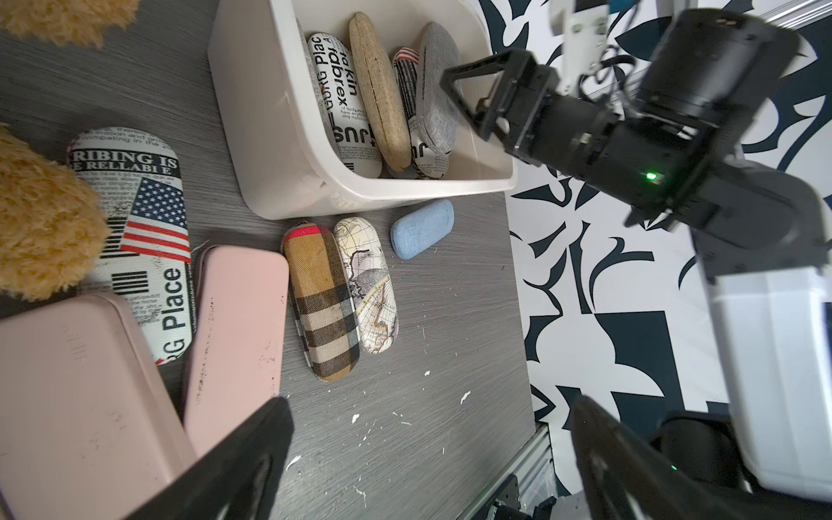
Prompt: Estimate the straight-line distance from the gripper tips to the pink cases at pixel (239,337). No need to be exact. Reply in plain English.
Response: From the fingertips, the distance to the pink cases comes to 21 cm.

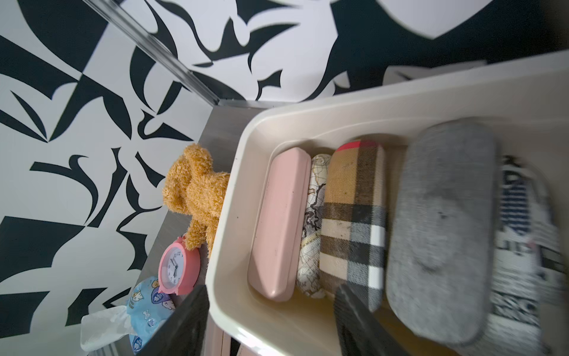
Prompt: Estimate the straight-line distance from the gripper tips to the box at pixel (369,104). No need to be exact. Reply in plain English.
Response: From the fingertips, the distance to the box at pixel (369,104) comes to 17 cm.

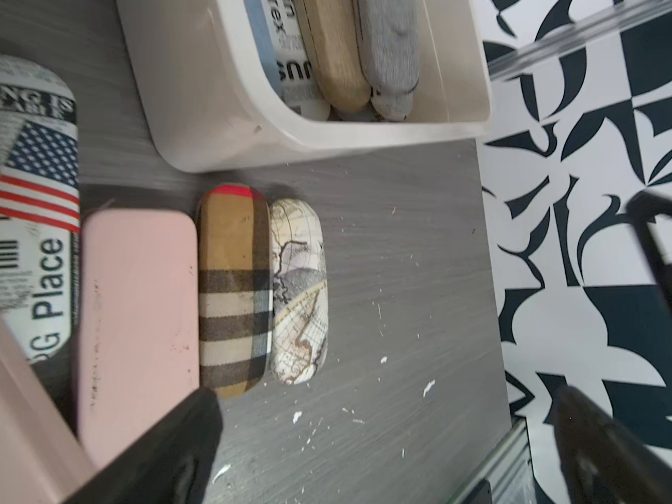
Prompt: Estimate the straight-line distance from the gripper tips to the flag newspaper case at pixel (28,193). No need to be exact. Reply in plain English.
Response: From the fingertips, the distance to the flag newspaper case at pixel (28,193) comes to 22 cm.

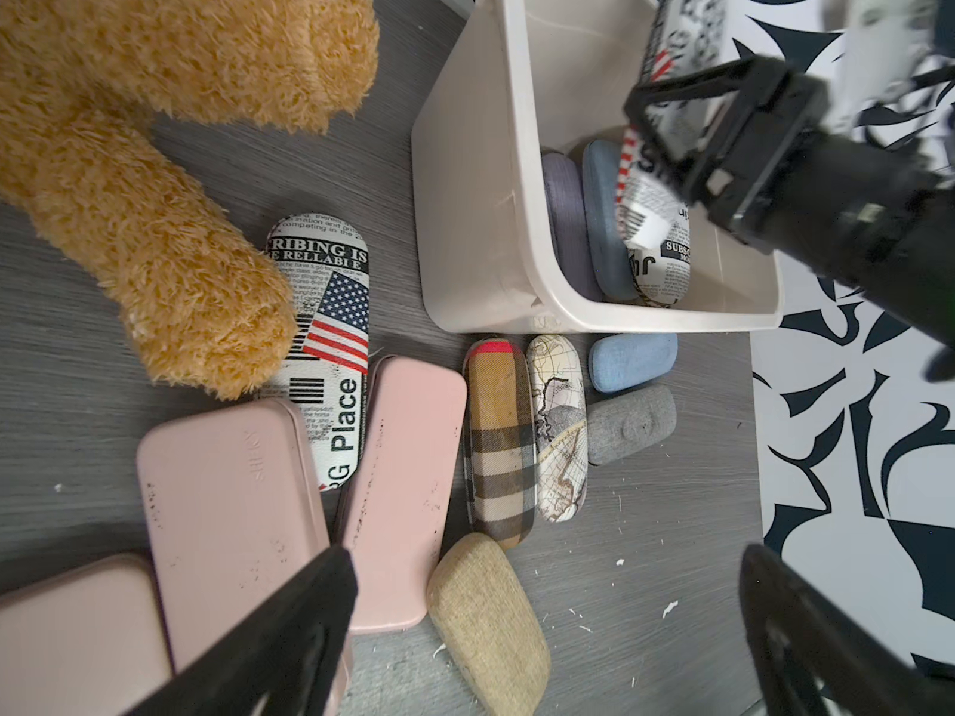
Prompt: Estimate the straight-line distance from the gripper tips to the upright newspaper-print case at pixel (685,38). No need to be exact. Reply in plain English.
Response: From the fingertips, the distance to the upright newspaper-print case at pixel (685,38) comes to 28 cm.

